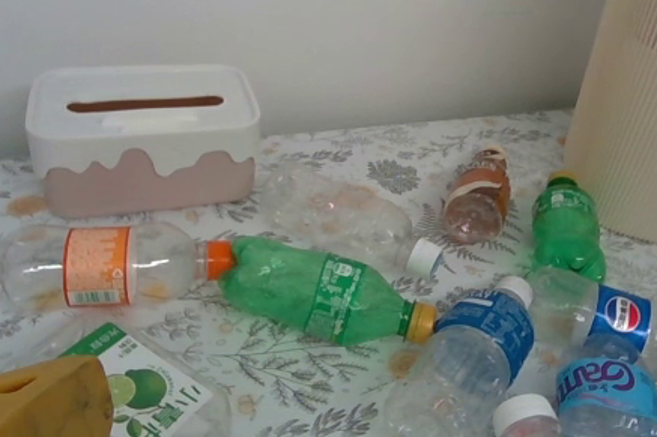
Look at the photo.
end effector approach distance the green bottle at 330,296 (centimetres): 27
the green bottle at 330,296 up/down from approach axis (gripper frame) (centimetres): 19 down
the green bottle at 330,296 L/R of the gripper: left
